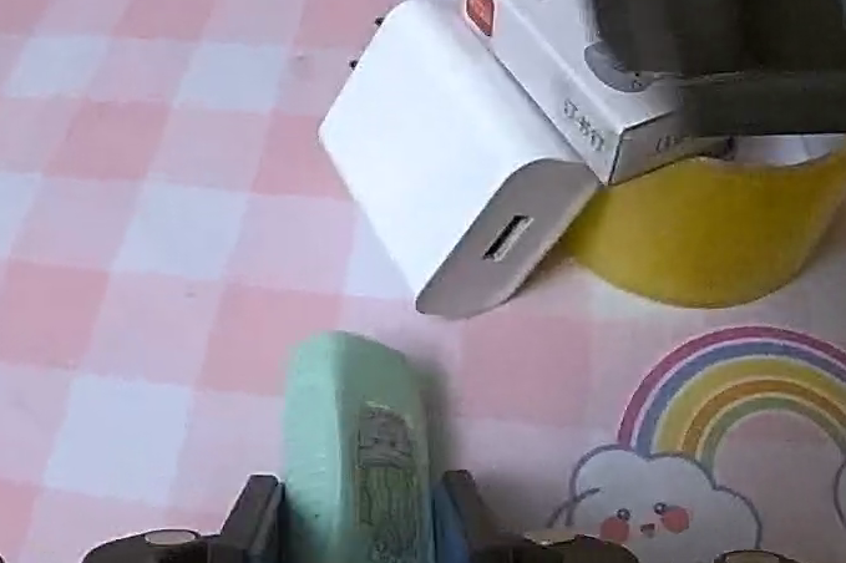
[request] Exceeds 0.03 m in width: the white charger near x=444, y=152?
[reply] Yes.
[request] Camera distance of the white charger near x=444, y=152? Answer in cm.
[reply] 17.7
